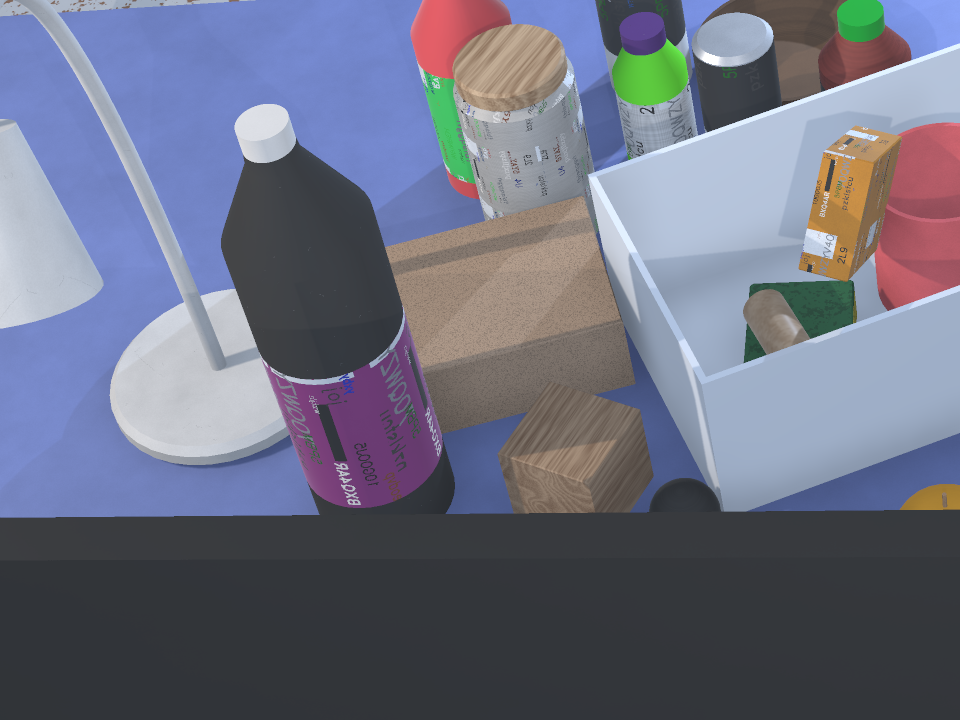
Prompt: What is the distance between the camera and the bottle located at <331, 328>?
Response: 1.29m.

Prompt: What's the distance from my viewpoint to the cube located at <576, 455>?
Response: 1.37m.

Prompt: what is distance of the box located at <849, 203> to the camera
Response: 1.34m.

Prompt: If you measured straight from the cube located at <576, 455> to pixel <910, 9> with a ruler, what would you get?
Response: 0.52m.

Prompt: I want to know how far pixel <898, 181> is from the camera.
Response: 1.48m.

Prompt: How far is pixel <543, 0> from where the picture was taken?
Response: 1.78m.

Prompt: Measure how far the bottle located at <331, 328> and the box located at <849, 203> are from each other.
Response: 0.31m.

Prompt: From the camera, how far is pixel <551, 574>?
Response: 0.80m.

